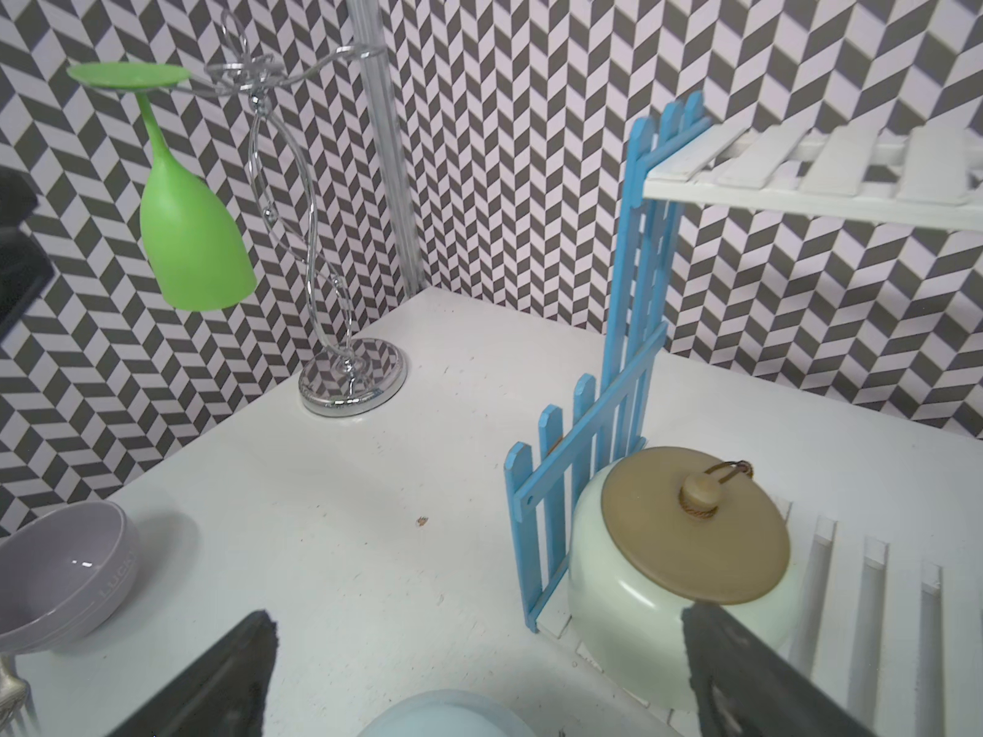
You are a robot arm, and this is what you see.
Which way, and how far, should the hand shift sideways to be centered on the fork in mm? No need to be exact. left by 350 mm
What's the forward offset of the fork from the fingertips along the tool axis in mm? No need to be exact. about 117 mm
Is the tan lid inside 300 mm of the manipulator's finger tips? yes
